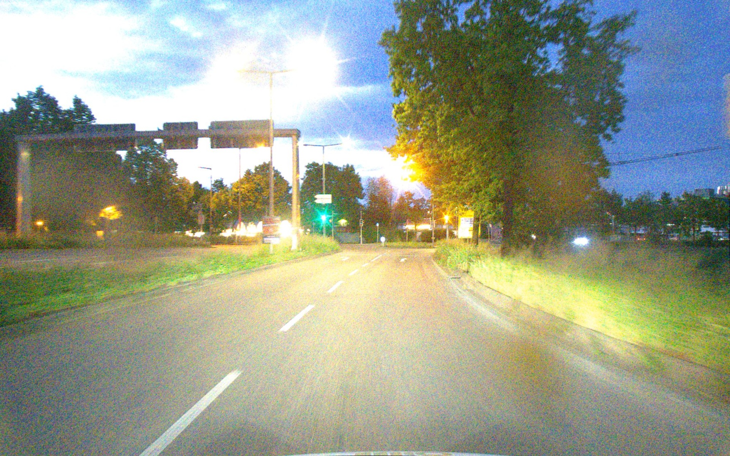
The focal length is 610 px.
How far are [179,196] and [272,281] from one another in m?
54.4

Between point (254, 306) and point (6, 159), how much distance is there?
176ft

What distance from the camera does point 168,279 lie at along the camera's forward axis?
13.9 m

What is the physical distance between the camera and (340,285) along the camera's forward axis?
16644 millimetres

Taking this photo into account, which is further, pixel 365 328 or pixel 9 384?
pixel 365 328

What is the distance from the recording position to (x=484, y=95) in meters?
17.9

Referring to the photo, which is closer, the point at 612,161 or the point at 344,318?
the point at 344,318

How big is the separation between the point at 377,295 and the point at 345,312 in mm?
3283

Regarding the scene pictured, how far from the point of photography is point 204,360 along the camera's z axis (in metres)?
7.04

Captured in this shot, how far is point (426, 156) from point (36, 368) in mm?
28007

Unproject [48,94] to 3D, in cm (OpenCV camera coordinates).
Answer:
(-3039, -1166, 5789)

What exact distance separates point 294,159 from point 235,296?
2325 cm

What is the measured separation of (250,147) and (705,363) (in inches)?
1333

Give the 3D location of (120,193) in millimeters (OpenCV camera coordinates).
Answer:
(-22633, -2670, 55453)

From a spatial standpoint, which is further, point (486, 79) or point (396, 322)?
point (486, 79)

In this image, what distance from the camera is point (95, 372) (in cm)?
639

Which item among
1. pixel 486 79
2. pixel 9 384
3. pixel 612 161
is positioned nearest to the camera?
pixel 9 384

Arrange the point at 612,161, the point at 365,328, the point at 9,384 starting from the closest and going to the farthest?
the point at 9,384
the point at 365,328
the point at 612,161

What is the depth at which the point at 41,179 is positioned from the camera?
177 feet

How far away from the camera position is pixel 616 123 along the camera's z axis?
19457 millimetres

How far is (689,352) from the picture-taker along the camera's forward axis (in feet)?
19.8

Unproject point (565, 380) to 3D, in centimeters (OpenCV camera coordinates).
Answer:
(206, 157, 648)

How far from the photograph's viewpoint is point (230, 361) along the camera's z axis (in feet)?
22.8
